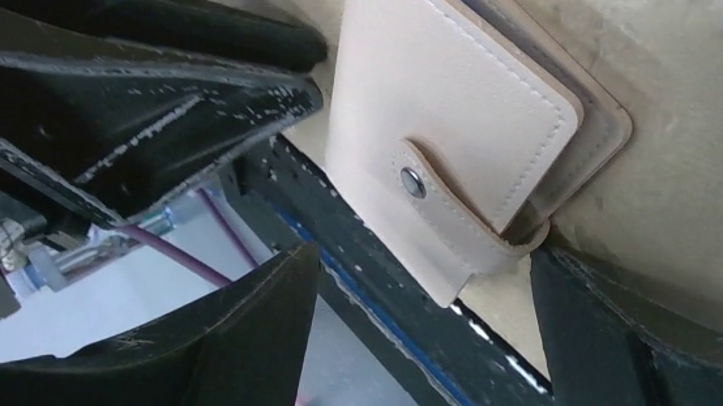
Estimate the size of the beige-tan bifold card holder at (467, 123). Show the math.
Physical size ≈ 7.7 cm
Opposite edges: (343, 18), (549, 224)
Apparent size = √((549 − 343)² + (224 − 18)²) = 291 px
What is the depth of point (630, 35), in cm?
9.7
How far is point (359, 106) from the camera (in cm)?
14.9
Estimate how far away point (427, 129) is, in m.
0.13
